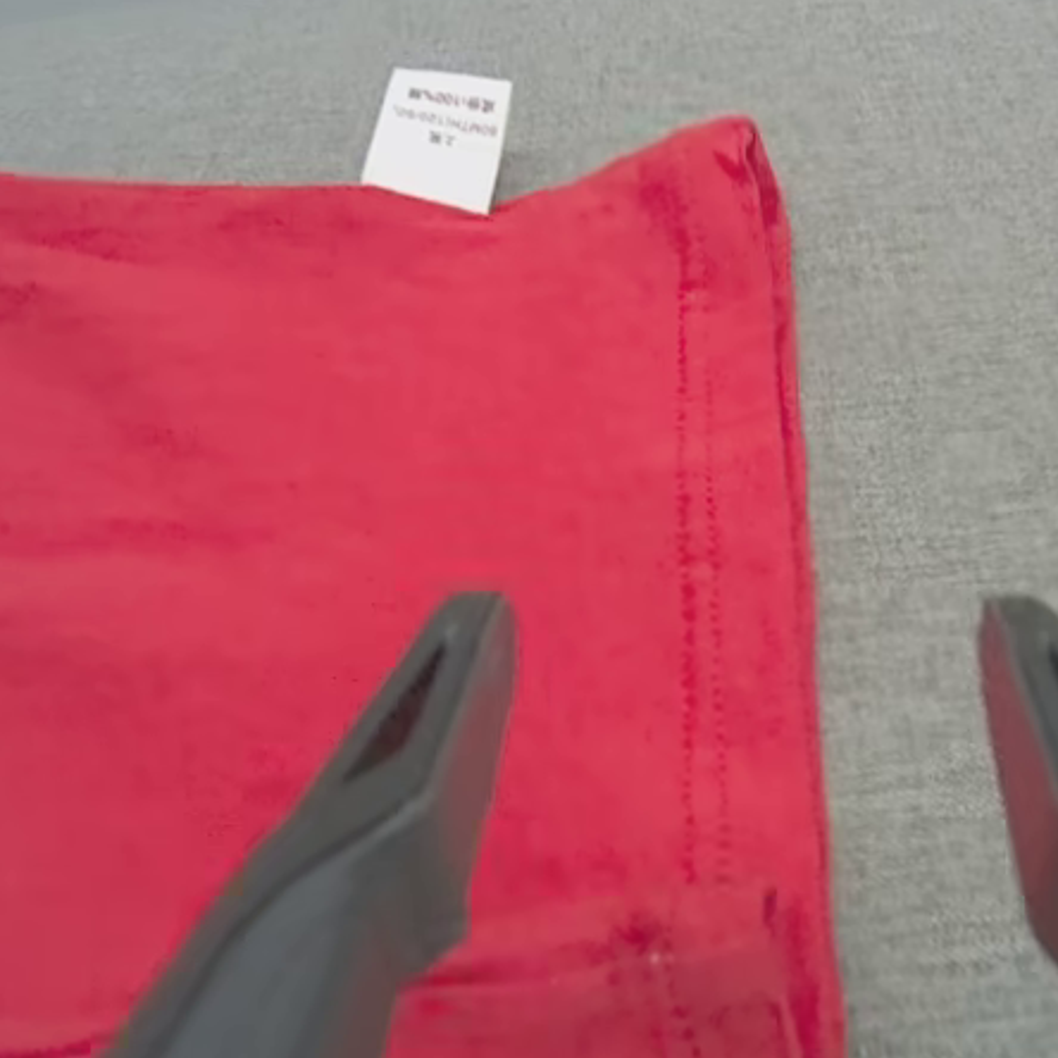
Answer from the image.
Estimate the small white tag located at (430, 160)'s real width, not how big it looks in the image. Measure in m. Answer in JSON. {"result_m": 0.026}
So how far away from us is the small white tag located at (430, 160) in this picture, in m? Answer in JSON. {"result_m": 0.242}
